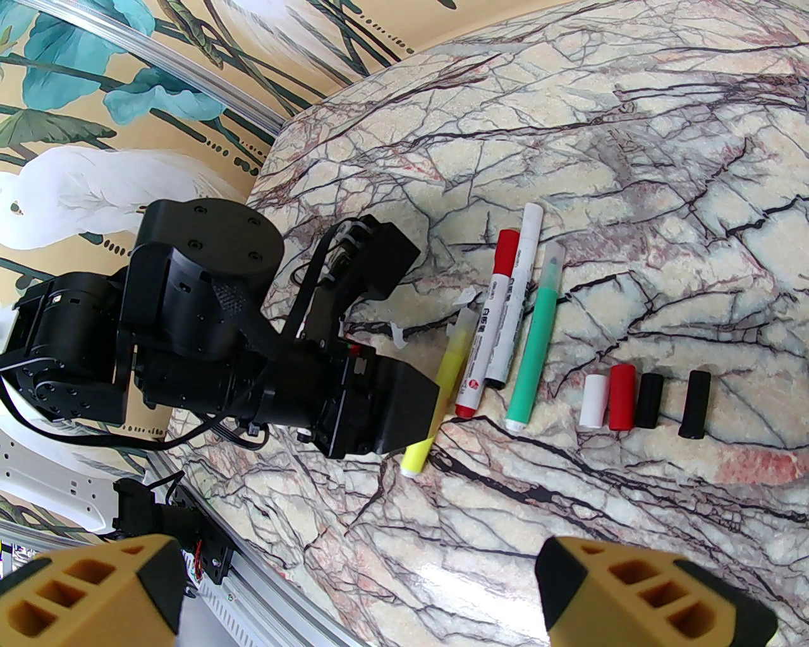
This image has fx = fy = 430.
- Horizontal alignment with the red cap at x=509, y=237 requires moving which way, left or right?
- right
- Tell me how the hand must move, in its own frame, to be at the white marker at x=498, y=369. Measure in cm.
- 8.7 cm right, 6.7 cm down and 17.5 cm forward
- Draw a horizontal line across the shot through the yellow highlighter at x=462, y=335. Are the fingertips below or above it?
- below
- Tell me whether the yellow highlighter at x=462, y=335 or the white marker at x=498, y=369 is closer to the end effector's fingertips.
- the white marker
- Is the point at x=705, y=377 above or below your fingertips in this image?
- above
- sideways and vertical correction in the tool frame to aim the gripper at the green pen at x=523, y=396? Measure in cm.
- 9.9 cm right and 7.3 cm down
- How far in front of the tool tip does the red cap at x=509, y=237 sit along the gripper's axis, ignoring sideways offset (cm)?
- 24.3 cm
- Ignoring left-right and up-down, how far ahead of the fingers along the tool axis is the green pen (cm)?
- 15.1 cm
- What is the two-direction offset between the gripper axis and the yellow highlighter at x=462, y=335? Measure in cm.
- 7.1 cm right and 6.5 cm down
